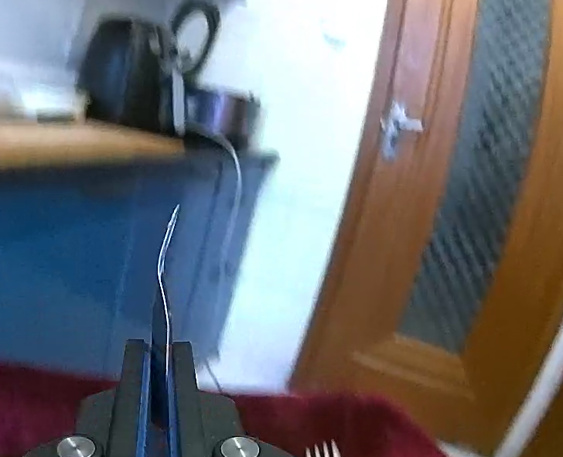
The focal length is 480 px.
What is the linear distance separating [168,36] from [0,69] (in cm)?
44.0

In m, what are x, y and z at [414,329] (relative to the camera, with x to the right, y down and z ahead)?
(0.458, 0.332, 1.550)

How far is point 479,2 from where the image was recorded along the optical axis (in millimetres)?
1321

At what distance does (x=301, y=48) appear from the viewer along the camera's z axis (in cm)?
151.1

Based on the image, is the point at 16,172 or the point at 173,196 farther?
the point at 173,196

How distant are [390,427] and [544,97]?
4.044 ft

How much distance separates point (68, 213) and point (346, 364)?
46.48 inches

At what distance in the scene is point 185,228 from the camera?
113.4cm

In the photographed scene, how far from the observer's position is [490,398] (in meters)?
1.497

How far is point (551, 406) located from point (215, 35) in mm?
1684

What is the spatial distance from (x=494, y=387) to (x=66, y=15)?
70.70 inches

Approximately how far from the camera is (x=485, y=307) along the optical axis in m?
1.474

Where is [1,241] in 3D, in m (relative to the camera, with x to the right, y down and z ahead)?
(-0.372, 0.018, 0.561)

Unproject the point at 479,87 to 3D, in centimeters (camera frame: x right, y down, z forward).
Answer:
(64.2, -42.7, 137.2)

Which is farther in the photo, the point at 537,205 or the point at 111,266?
the point at 537,205

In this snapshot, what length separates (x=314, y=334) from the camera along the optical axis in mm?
1622

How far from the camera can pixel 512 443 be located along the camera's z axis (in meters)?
1.469

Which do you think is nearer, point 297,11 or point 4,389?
point 4,389

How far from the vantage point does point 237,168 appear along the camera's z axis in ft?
4.178

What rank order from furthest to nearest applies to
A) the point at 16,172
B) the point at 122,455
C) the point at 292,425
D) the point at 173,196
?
the point at 173,196 → the point at 16,172 → the point at 292,425 → the point at 122,455

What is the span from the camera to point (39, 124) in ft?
2.656

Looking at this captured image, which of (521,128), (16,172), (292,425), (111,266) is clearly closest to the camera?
(292,425)

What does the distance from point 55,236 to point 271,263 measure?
103.4cm
